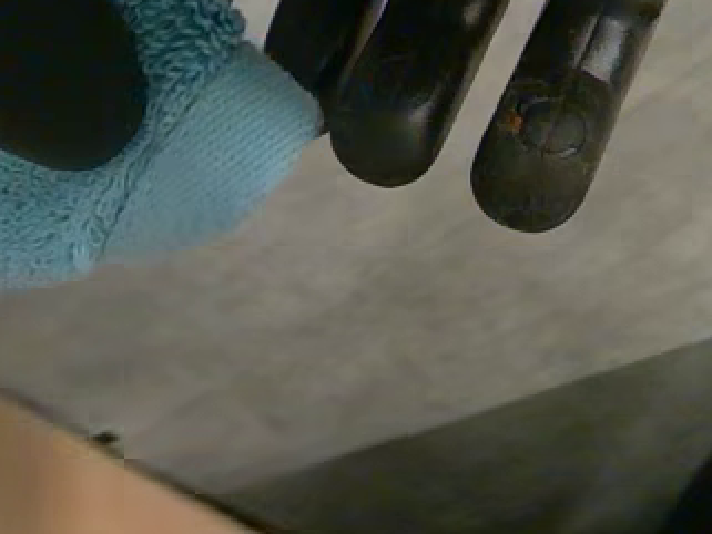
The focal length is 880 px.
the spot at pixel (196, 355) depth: 38.8 inches
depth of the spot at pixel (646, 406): 45.5 inches
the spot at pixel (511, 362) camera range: 41.9 inches
